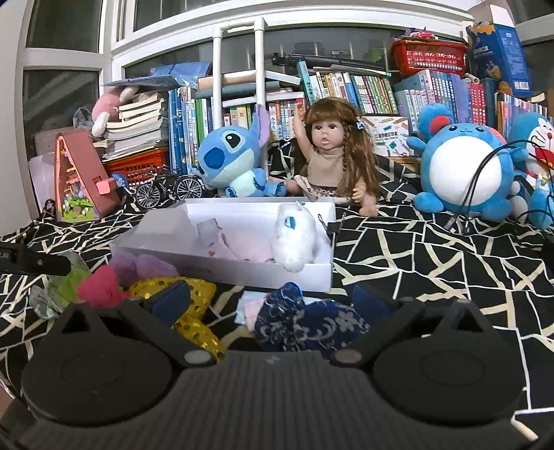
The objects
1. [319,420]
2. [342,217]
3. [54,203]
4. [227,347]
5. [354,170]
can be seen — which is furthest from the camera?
[54,203]

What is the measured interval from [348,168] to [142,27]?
3.401ft

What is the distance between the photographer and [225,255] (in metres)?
0.278

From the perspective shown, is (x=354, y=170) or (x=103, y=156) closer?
(x=354, y=170)

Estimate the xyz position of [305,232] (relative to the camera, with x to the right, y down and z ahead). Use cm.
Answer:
(3.3, 1.1, 26.9)

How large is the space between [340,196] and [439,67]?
0.473m

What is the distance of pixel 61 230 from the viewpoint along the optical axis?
48.9cm

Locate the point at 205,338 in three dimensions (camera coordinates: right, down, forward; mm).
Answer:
(-50, 86, 173)

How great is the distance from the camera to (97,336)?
0.197 ft

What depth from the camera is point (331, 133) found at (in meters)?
0.462

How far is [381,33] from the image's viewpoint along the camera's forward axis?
631mm

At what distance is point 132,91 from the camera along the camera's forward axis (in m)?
0.578

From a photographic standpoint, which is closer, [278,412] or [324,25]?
[278,412]

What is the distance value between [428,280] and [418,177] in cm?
34.3

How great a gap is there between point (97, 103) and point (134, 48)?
346 millimetres

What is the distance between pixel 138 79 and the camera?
0.532 m

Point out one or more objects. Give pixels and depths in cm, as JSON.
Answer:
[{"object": "navy patterned pouch", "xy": [305, 322], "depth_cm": 17.1}, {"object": "round blue plush", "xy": [464, 173], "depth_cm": 35.9}, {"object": "white box", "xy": [194, 258], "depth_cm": 27.8}, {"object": "doll", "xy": [332, 152], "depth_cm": 48.6}, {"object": "pale pink cloth", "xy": [242, 246], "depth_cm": 28.8}, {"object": "white fluffy toy", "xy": [294, 239], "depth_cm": 26.6}]

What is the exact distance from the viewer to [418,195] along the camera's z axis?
0.445 metres
